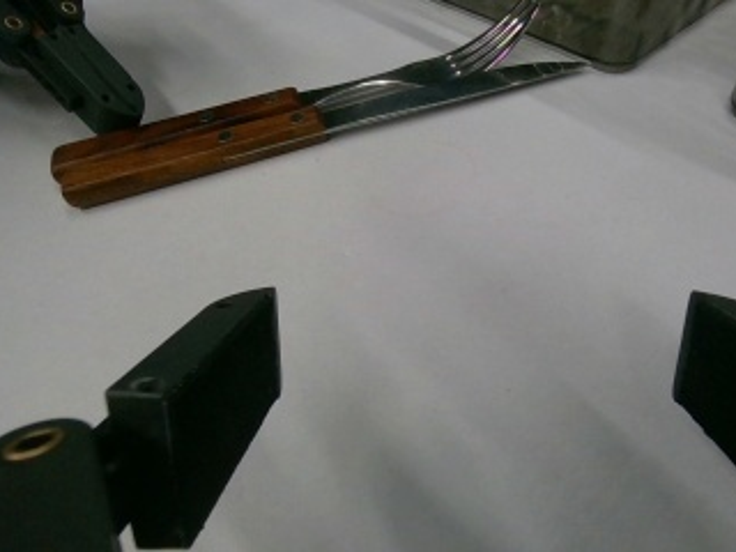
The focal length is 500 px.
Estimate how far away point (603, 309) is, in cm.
13.4
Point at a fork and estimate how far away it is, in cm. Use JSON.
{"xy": [479, 54], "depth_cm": 21.2}
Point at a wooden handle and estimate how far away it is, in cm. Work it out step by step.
Position in the image: (113, 166)
Endpoints: (59, 180), (317, 112)
Apparent size = √((317 - 59)² + (180 - 112)²) = 267 px
True size ≈ 9.7 cm
Depth = focal length · true size / apparent size = 500 · 9.7 / 267 = 18.2 cm
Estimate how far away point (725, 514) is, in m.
0.101
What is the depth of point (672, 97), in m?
0.187
